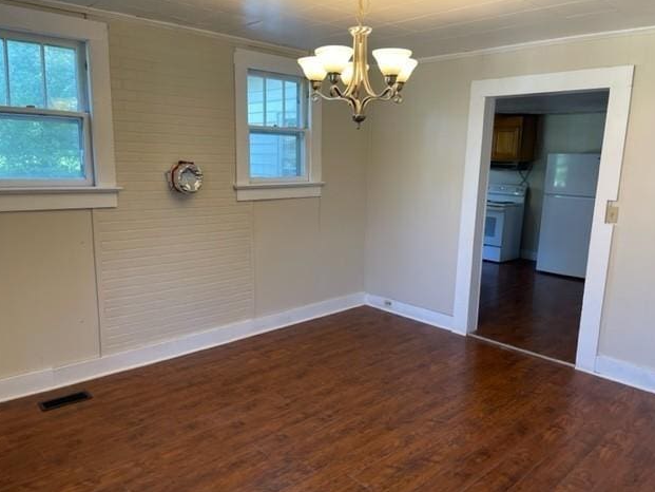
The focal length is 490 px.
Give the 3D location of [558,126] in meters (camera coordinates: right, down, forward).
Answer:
(3.30, -1.71, 7.03)

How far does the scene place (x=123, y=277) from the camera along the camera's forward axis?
346 centimetres

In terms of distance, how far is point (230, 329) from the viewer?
4.11 m

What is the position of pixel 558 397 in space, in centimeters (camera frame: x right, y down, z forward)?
(152, 99, 322)

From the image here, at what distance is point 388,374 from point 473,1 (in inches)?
96.1

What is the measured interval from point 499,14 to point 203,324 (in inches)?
119

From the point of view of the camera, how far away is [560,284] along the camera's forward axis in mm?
6083

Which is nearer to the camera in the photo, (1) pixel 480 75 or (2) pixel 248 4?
(2) pixel 248 4

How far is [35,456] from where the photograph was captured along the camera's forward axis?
8.30 ft

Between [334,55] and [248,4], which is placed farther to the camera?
[248,4]

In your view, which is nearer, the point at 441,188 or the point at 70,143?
the point at 70,143

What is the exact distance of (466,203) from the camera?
4.16 meters

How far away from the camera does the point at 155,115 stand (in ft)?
11.3

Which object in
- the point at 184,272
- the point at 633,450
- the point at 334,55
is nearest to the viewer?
the point at 334,55

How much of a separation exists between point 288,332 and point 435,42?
264 centimetres

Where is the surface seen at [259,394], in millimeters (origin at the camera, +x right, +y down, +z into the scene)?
(-442, 971, 3227)

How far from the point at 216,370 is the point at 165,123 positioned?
1.81 m

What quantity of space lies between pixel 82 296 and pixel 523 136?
20.1ft

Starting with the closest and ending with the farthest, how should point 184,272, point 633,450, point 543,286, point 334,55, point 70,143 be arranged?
point 334,55 → point 633,450 → point 70,143 → point 184,272 → point 543,286

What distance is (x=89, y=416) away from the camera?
2.92 m

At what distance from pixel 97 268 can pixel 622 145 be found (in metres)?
3.61

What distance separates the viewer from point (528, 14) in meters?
2.92

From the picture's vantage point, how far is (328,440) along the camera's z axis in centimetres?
271
